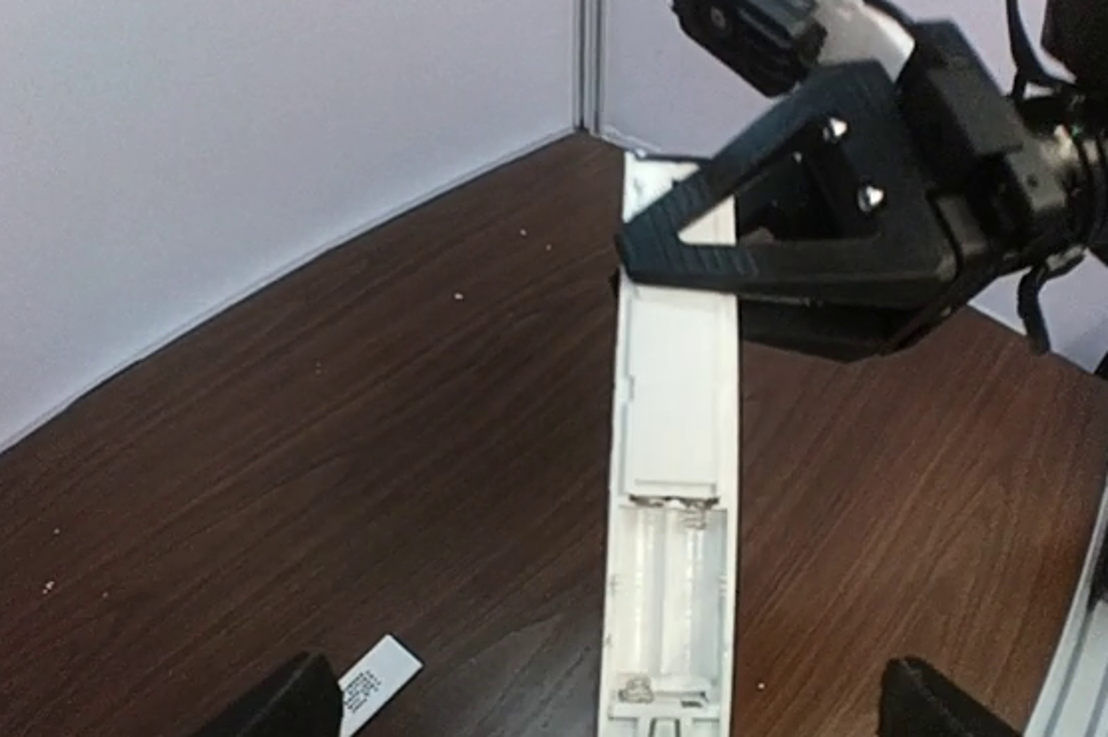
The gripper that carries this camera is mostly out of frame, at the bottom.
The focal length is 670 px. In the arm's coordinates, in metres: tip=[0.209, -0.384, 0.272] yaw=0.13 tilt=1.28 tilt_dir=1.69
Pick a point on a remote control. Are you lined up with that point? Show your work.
Remote control: at (668, 455)
Where the gripper would land if lowered vertically: below the picture
Gap right in the picture ≈ 0.013 m
Gap up in the picture ≈ 0.064 m
Picture right, in the arm's axes = (cos(yaw), sin(yaw)) = (cos(0.13), sin(0.13)) = (0.992, 0.130)
Picture up, in the arm's axes = (-sin(yaw), cos(yaw)) = (-0.130, 0.992)
Move = gap right × picture right + gap up × picture up = 0.013 × (0.992, 0.130) + 0.064 × (-0.130, 0.992) = (0.005, 0.065) m
New position = tip + move = (0.209, -0.384) + (0.005, 0.065) = (0.214, -0.319) m
Length of the move = √(0.005² + 0.065²) = 0.065 m
Lined up (within 0.02 m)? 0.065 ≥ 0.02, so no
